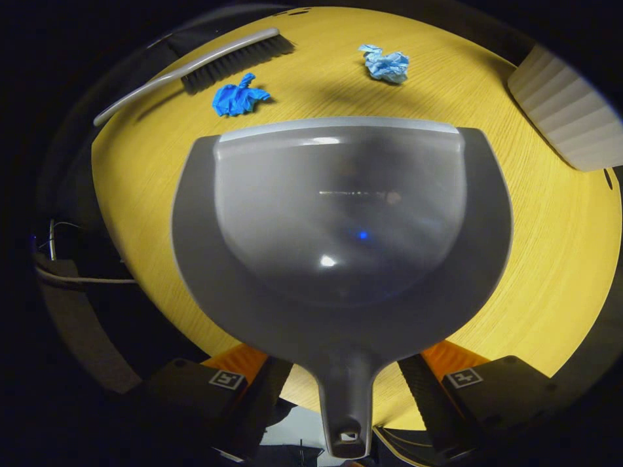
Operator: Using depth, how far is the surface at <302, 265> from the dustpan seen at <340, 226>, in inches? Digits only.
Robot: 1.6
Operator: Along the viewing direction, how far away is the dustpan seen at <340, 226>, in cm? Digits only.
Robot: 14.4
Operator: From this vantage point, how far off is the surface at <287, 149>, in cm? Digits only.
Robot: 15.0
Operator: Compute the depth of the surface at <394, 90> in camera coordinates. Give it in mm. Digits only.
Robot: 142
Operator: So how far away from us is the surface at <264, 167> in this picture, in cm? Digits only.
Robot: 15.4
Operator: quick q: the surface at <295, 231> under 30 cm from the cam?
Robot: Yes
